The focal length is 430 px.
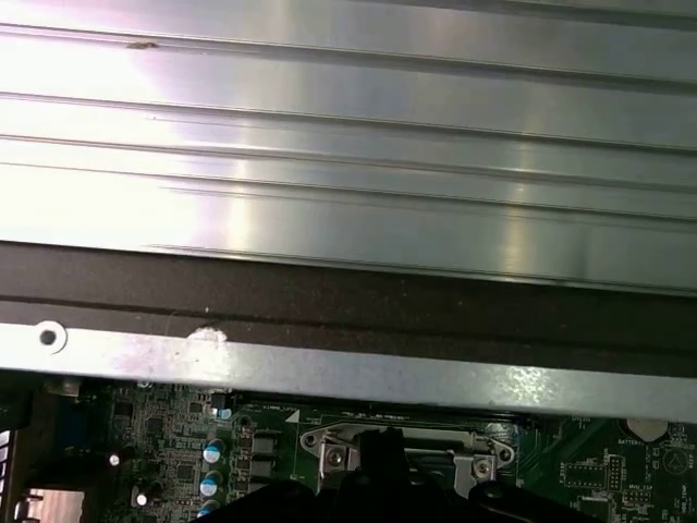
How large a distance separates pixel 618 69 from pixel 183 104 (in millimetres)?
243

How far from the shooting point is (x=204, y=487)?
0.642ft

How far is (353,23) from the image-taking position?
0.785 ft

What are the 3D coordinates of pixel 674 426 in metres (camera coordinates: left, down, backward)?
(-0.161, 0.078, -0.210)

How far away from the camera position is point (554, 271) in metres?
0.228

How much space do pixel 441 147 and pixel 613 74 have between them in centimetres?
10.5

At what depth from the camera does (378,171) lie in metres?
0.237

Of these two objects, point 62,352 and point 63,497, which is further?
point 63,497

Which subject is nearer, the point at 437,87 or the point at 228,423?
the point at 228,423

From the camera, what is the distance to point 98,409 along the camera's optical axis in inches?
8.06

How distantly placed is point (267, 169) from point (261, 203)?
0.019m

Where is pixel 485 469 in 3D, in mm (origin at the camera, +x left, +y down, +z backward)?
(-65, 95, -202)

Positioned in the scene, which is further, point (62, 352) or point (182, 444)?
point (182, 444)

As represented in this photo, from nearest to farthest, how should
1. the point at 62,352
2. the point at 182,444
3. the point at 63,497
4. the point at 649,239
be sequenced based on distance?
the point at 62,352 → the point at 63,497 → the point at 182,444 → the point at 649,239

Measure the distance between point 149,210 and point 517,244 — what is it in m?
0.201

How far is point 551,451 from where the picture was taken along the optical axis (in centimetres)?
20.8

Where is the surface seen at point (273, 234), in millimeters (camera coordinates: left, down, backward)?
(39, -18, -233)

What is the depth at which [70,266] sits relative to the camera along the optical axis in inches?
2.50

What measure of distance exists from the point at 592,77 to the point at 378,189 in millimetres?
136

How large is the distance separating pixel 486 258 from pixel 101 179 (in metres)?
0.214

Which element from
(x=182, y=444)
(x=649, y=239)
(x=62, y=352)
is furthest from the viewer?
(x=649, y=239)

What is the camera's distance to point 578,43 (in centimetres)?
23.8

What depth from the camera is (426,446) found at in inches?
8.08
